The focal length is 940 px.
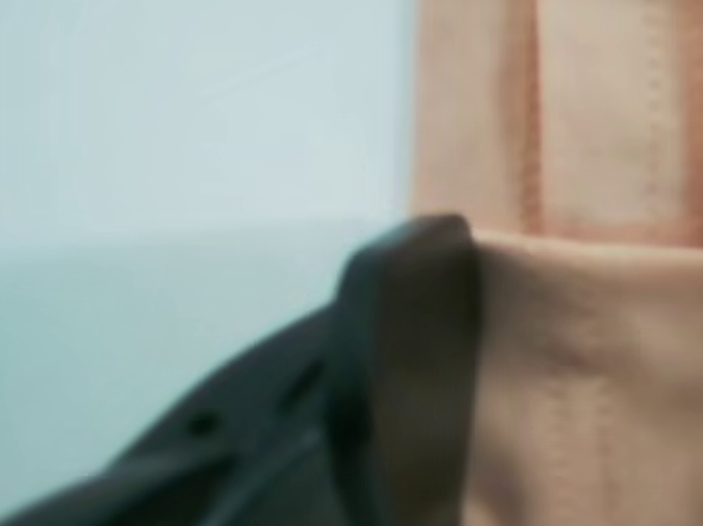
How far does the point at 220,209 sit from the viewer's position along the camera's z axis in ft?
0.42

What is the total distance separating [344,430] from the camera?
0.09m

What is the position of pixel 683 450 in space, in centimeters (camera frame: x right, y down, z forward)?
(4.0, 2.3, 11.1)

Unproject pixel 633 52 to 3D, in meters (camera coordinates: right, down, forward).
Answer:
(0.034, -0.026, 0.113)

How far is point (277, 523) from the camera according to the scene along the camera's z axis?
0.08m

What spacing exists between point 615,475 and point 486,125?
46mm

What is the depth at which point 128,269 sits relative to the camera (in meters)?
0.13

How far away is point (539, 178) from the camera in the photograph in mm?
116

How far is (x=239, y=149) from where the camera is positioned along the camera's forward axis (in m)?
0.13

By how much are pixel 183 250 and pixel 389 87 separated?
0.03 meters

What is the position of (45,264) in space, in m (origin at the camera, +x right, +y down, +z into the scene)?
(-0.035, 0.001, 0.133)

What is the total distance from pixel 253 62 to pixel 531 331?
47 mm

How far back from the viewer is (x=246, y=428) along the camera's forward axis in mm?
86

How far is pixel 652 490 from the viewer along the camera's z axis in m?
0.11

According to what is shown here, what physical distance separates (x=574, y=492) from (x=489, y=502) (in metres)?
0.01

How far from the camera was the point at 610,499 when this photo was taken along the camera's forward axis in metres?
0.11

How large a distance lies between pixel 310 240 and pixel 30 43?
0.04m

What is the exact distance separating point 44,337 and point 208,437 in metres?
0.05
